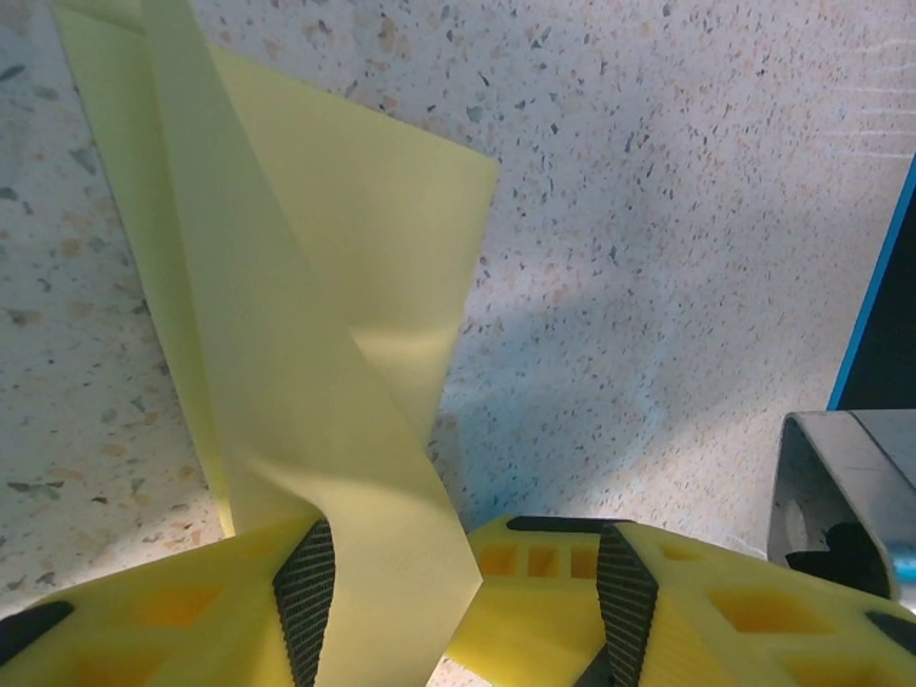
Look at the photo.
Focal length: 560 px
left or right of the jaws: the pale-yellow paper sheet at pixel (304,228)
I'd say left.
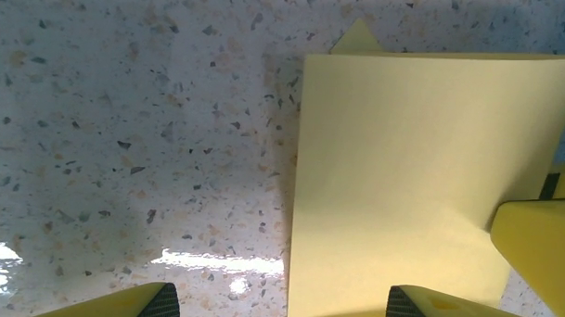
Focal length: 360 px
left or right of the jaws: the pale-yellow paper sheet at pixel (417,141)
I'd say right.
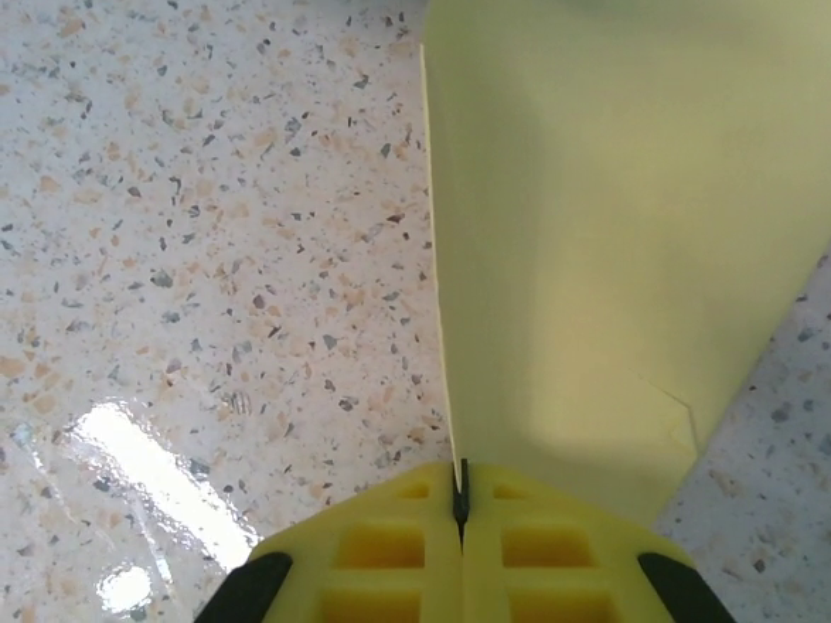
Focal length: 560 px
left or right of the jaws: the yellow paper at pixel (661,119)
I'd say right.
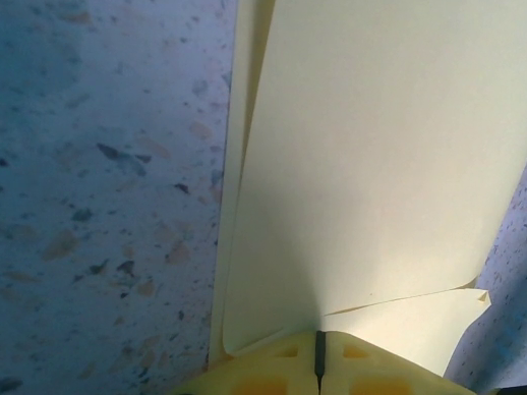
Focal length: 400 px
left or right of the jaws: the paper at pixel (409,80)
I'd say right.
